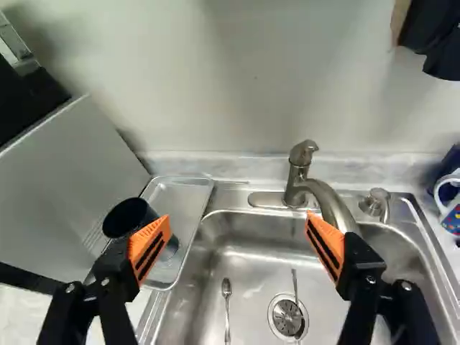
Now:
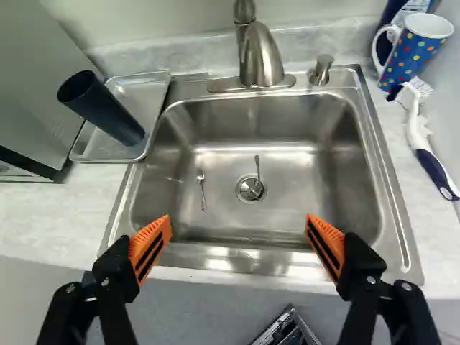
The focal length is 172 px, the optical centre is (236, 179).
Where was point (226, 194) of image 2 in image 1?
[255, 320]
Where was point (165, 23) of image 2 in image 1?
[217, 143]
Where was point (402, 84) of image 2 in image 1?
out of view
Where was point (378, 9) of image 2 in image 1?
[432, 148]
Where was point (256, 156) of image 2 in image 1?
[293, 270]
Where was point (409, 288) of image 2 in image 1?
on the gripper
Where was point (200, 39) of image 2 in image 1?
[247, 158]
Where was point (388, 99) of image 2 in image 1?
[457, 244]
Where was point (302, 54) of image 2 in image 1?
[348, 178]
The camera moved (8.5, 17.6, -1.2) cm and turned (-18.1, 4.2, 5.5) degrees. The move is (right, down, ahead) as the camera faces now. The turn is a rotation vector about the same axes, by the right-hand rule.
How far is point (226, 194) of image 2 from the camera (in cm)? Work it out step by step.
Match in image 1: (255, 320)
Lens distortion: small
Without the rotation = (255, 320) rotated by (18.1, -4.2, -5.5) degrees = (249, 244)
Disparity in y = 244 - 194 = 50 px
Pixels from centre = 244 - 179 = 65 px
Depth = (focal length * move down - pixels from centre * move ahead) / disparity = (172 * 17.6 - 65 * (-1.2)) / 50 = (3027.2 - (-78)) / 50 = 3105.2 / 50 = 62.1 cm
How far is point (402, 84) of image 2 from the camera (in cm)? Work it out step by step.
Match in image 1: out of view, so can't triangulate
Depth by eye: about 38.7 cm
